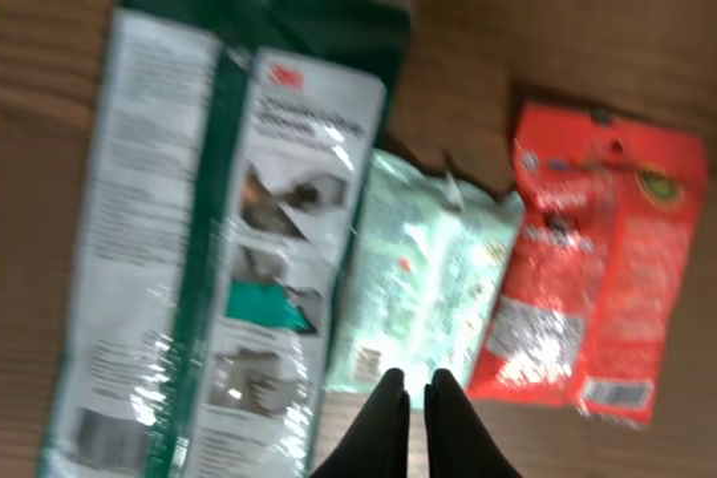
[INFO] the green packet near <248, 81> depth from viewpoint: 20.4 cm
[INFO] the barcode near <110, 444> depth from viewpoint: 22.2 cm
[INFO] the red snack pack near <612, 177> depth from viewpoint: 21.4 cm
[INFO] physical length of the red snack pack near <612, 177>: 15.4 cm
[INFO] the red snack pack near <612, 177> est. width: 8.8 cm
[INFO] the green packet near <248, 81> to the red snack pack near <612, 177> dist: 18.3 cm
